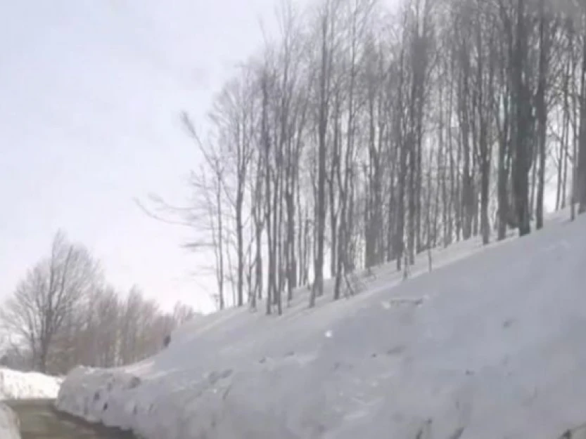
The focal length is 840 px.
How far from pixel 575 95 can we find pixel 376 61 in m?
10.9

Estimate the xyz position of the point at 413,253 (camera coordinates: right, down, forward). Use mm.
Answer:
(3797, 1088, 26542)

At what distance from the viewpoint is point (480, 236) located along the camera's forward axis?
26.1 metres

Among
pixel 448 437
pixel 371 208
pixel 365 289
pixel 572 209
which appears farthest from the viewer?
pixel 371 208

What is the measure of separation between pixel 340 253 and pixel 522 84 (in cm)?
860

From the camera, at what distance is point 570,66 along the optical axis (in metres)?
20.1

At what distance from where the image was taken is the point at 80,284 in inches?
2418

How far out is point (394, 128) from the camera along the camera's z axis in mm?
30039

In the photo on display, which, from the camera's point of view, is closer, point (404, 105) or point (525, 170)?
point (525, 170)

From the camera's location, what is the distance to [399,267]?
25532 mm

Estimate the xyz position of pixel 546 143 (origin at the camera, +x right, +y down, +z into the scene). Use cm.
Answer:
(785, -235, 2605)

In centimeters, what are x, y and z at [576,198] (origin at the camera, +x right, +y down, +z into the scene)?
(745, -55, 2217)

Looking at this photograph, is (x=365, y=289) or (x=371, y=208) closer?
(x=365, y=289)

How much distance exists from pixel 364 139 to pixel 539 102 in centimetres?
1298

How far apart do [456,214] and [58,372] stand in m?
35.4

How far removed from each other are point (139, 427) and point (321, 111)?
1297 centimetres

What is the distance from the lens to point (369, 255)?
32.7 meters

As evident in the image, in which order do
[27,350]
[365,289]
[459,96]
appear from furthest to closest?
[27,350], [459,96], [365,289]

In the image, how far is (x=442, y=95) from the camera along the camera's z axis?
30.7 metres

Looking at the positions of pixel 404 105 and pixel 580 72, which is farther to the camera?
pixel 404 105

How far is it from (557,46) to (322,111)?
881 centimetres

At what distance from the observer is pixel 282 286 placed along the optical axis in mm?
31107

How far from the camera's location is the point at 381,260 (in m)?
35.0
